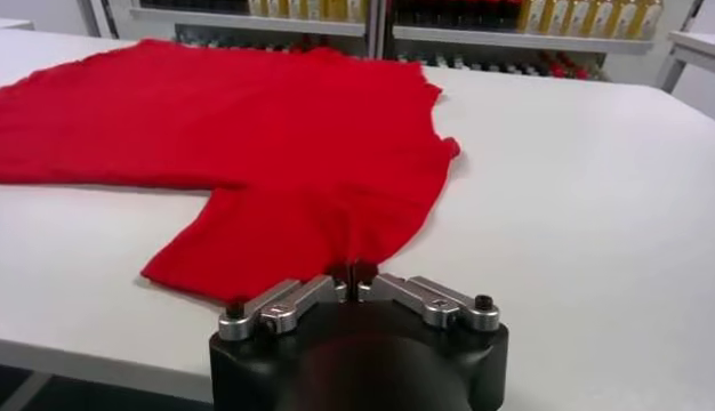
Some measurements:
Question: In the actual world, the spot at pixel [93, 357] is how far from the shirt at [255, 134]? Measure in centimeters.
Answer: Around 26.2 centimeters

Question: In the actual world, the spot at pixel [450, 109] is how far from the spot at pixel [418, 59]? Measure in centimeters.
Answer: Around 115.9 centimeters

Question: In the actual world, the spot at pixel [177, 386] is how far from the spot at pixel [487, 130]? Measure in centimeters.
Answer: Around 39.4 centimeters

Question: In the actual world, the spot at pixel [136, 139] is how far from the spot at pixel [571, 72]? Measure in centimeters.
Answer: Around 151.4 centimeters

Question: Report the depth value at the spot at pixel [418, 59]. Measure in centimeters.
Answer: Around 154.5 centimeters

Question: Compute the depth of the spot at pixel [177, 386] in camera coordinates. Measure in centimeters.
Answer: Around 19.2 centimeters

